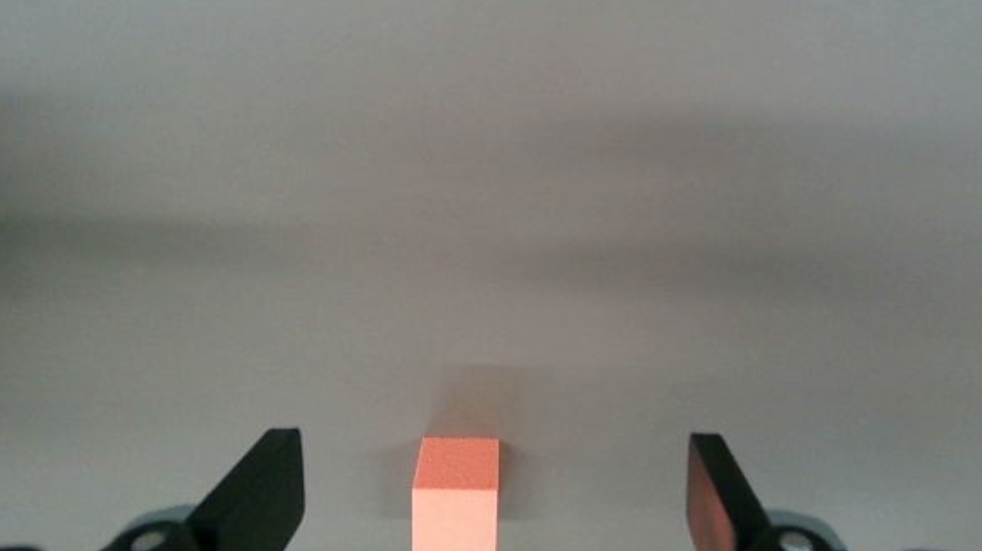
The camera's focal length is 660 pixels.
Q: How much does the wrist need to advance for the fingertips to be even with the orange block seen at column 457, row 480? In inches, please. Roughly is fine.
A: 11
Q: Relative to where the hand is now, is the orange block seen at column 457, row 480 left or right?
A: left
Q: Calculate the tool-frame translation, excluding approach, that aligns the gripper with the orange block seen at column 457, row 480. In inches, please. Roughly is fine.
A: left 2, then down 7
